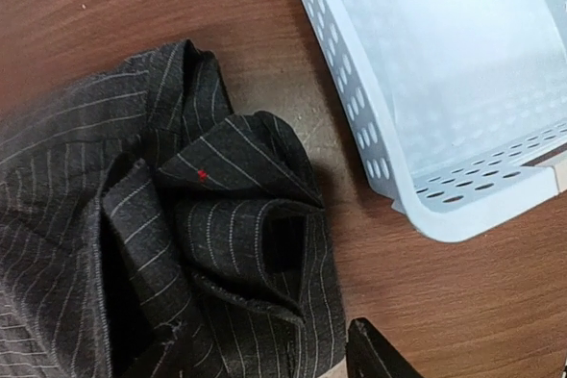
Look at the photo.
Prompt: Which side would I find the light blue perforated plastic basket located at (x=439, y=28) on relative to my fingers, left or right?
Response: From what I can see, right.

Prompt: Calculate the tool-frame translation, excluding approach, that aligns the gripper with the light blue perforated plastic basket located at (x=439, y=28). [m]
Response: Shift 0.108 m right and 0.095 m up.

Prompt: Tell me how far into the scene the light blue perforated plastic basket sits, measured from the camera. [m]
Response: Depth: 0.173 m.

